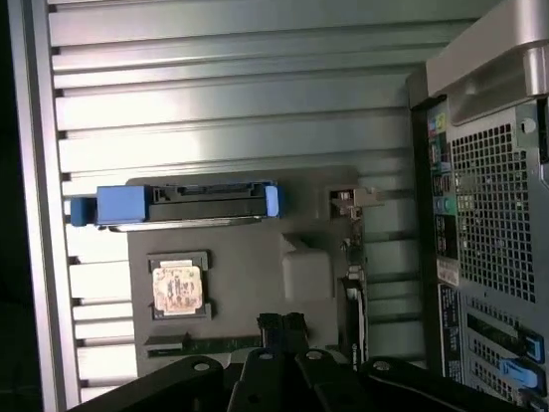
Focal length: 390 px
What distance separates the holder at [204, 290] from the camera?
[A] 17.8 cm
[B] 36.0 cm
[C] 25.3 cm
[B]
Please give distance of the thin dark green ram stick at [198, 343] from the holder at [204, 290].
[A] 7.3 cm
[B] 16.8 cm
[C] 4.8 cm
[D] 11.1 cm
[C]
Guess how far the thin dark green ram stick at [198, 343] is from the lens.
[A] 49.7 cm
[B] 35.2 cm
[C] 24.9 cm
[B]
